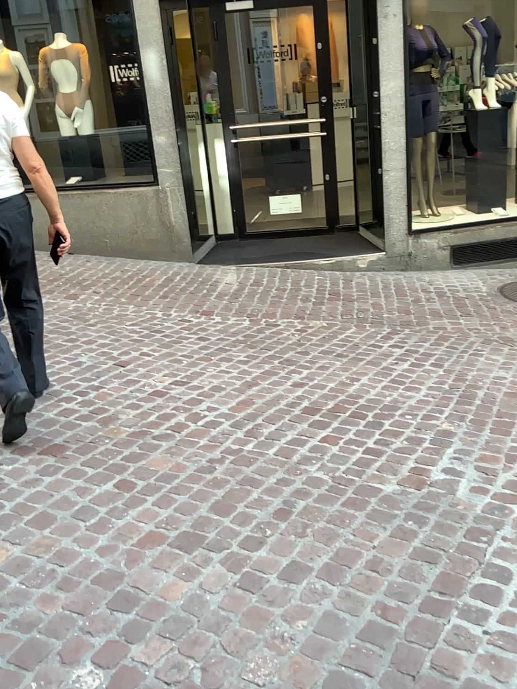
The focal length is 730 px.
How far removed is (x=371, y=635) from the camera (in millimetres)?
2028

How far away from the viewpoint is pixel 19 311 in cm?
336

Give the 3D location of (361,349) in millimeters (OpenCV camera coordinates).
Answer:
(609, 29, 4338)

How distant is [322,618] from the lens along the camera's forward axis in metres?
2.10

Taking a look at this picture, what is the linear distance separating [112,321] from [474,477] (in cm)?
277

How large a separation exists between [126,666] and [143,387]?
1.87 m

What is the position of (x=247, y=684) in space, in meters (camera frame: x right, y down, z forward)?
(-0.03, 0.87, 1.91)

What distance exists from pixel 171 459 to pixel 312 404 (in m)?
0.84

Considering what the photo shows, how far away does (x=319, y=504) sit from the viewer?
2.65 m

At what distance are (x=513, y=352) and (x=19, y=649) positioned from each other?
318 cm

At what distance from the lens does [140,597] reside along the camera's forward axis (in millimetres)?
2218

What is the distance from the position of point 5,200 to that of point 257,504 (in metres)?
1.66

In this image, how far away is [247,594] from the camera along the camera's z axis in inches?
87.0

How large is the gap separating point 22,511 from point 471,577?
1.55 meters

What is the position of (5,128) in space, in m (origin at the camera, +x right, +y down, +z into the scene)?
(-1.04, -0.89, 3.05)

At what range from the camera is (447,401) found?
11.7 ft

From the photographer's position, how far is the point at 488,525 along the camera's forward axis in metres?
2.49

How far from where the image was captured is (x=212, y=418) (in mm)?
3374
